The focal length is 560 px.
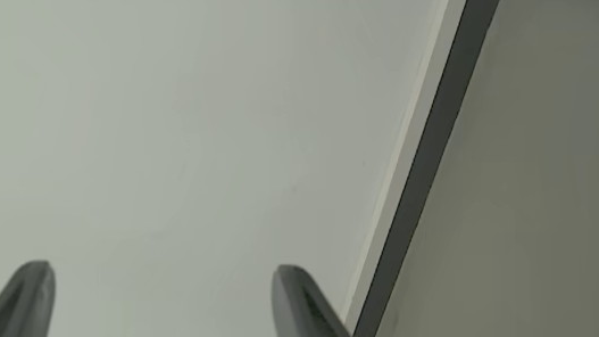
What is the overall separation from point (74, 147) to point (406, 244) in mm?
498

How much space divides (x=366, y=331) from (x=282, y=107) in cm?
41.3

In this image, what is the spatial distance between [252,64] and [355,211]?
26.4 cm

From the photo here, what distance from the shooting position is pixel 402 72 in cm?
74.9

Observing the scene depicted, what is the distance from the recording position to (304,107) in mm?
724

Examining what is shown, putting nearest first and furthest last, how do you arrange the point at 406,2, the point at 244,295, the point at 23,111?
1. the point at 23,111
2. the point at 406,2
3. the point at 244,295

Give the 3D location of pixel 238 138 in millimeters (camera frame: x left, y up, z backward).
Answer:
(78, 39, -711)

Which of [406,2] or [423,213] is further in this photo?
[423,213]

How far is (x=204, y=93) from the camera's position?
672 mm

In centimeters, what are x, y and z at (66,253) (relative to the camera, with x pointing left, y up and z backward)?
(31.0, -11.0, -69.5)

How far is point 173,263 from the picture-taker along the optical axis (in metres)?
0.757

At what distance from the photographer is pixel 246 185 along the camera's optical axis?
29.24 inches

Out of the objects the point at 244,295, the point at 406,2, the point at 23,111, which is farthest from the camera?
the point at 244,295

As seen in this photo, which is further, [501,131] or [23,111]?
[501,131]

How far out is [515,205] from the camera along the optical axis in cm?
69.7

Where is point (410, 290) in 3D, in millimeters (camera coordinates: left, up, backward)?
(-162, -182, -863)

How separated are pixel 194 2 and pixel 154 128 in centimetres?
14.9

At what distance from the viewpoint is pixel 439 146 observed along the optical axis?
2.645 ft

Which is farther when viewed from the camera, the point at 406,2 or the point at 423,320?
the point at 423,320

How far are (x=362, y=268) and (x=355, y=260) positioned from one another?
1.6cm

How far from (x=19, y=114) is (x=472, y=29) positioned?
54.7 centimetres

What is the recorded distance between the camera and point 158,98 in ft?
2.151

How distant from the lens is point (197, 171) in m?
0.711
